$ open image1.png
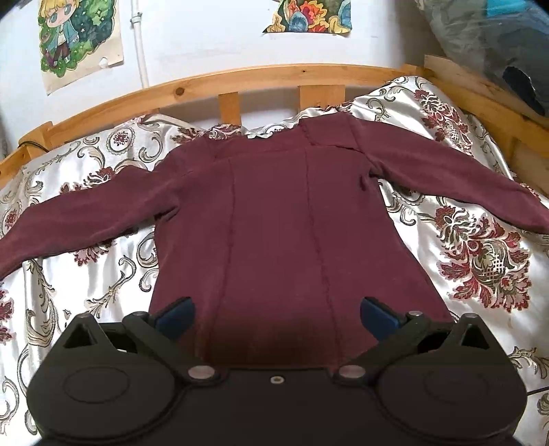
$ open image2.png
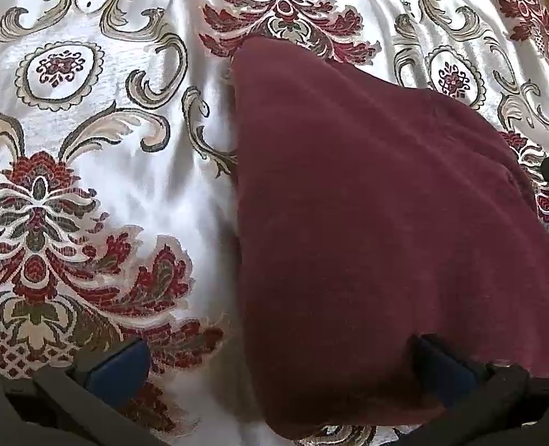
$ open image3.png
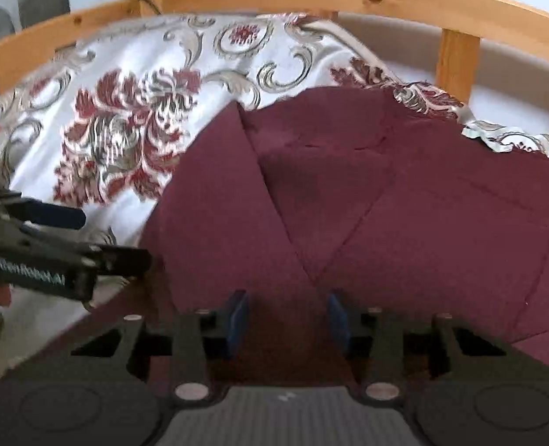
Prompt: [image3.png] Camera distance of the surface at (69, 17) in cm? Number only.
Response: 39.2

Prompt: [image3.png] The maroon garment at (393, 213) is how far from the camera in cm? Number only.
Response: 20.9

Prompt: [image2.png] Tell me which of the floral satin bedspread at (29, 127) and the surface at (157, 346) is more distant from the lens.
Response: floral satin bedspread at (29, 127)

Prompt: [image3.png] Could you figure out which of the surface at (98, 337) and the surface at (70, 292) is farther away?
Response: surface at (70, 292)

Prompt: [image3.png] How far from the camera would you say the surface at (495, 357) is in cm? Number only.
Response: 5.7

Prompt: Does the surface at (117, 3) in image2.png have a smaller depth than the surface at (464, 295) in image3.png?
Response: no

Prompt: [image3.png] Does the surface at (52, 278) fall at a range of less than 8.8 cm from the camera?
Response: no

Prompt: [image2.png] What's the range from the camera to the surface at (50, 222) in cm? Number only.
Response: 19.7

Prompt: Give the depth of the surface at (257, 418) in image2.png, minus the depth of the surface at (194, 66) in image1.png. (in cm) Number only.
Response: -33.9

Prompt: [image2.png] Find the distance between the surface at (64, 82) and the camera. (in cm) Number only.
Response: 24.5

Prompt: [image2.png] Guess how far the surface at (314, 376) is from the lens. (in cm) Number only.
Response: 14.7

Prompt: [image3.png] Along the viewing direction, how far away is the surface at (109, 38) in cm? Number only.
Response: 34.0

